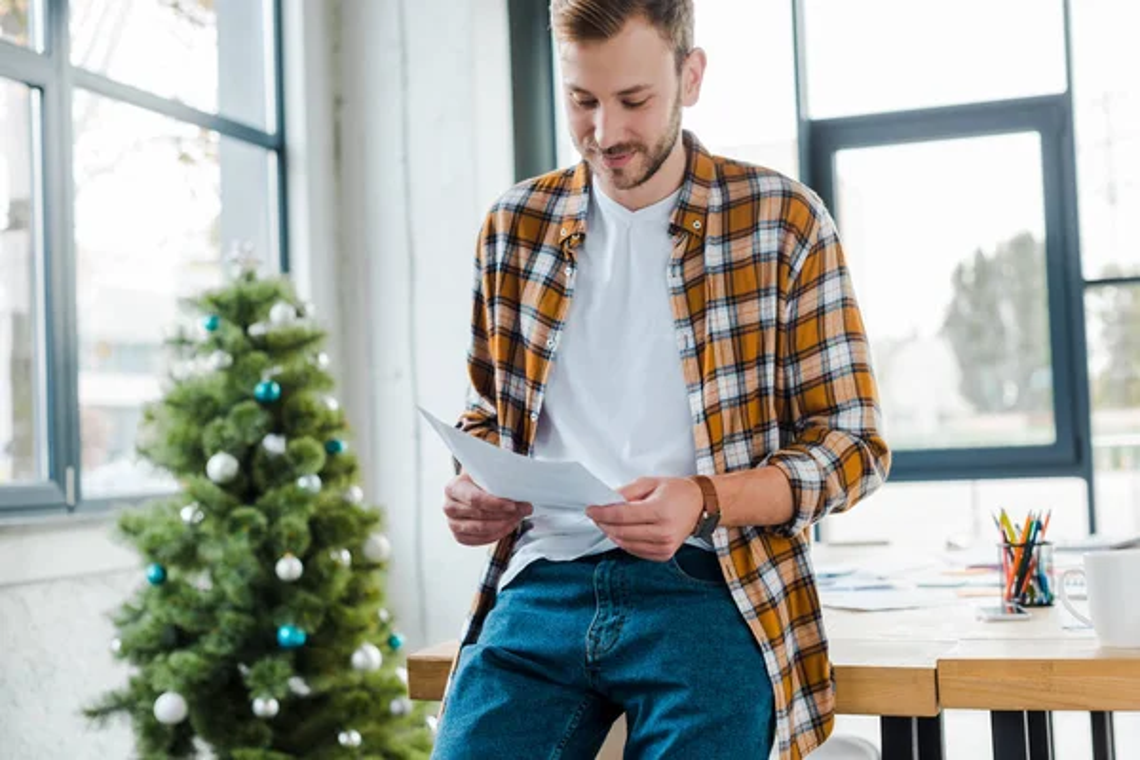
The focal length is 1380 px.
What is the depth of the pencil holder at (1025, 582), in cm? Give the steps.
Endpoints: (1027, 543), (1027, 607)
Actual size ≈ 8.0 cm
Apparent size = 607 - 543 = 64 px
Distance from the camera = focal length · actual size / apparent size = 1380 · 8.0 / 64 = 172.5 cm
